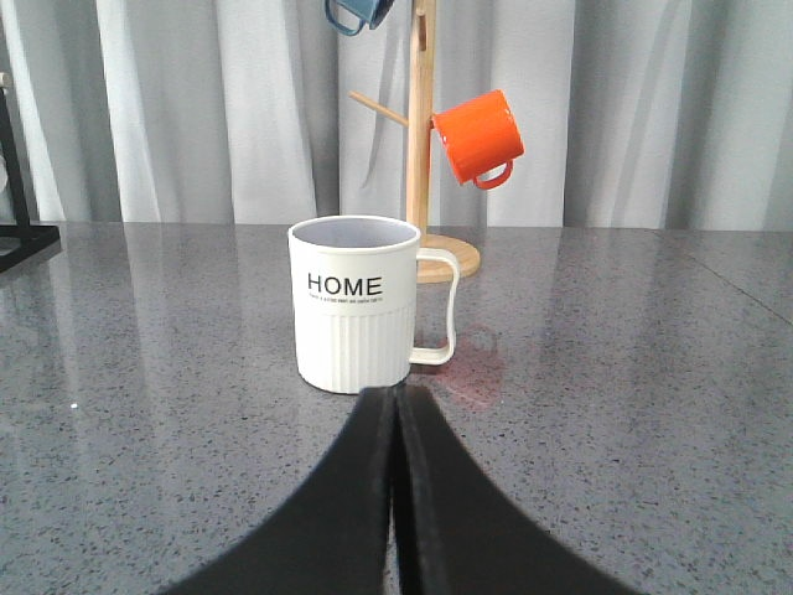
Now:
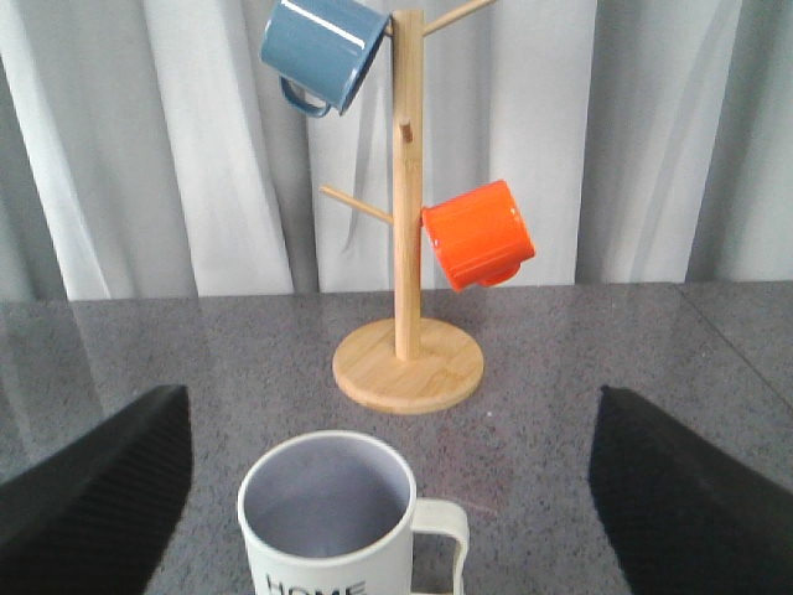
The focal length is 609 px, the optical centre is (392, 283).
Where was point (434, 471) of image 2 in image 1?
[434, 309]
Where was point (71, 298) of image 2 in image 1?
[126, 220]
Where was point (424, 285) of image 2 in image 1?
[431, 223]
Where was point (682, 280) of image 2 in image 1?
[656, 227]
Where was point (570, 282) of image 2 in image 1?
[559, 225]
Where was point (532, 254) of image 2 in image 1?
[521, 150]
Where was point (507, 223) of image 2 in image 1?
[502, 122]
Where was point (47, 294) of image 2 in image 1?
[104, 219]
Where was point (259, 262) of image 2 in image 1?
[290, 193]
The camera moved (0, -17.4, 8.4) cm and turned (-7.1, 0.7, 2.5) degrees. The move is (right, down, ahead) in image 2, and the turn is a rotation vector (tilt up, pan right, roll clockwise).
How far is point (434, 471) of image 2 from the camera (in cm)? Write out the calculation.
In image 1: (434, 309)
Lens distortion: small
Corrected for the turn = (434, 309) rotated by (7.1, -0.7, -2.5) degrees = (426, 232)
Disparity in y = 232 - 471 = -239 px
Pixels from centre = 232 - 283 = -51 px
Depth = (focal length * move down - pixels from centre * move ahead) / disparity = (609 * (-17.4) - (-51) * 8.4) / (-239) = (-10596.6 - (-428.4)) / (-239) = -10168.2 / (-239) = 42.5 cm
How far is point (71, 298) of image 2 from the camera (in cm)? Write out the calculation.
In image 1: (126, 220)
Lens distortion: small
Corrected for the turn = (126, 220) rotated by (7.1, -0.7, -2.5) degrees = (107, 154)
Disparity in y = 154 - 298 = -144 px
Pixels from centre = 154 - 283 = -129 px
Depth = (focal length * move down - pixels from centre * move ahead) / disparity = (609 * (-17.4) - (-129) * 8.4) / (-144) = (-10596.6 - (-1083.6)) / (-144) = -9513 / (-144) = 66.1 cm
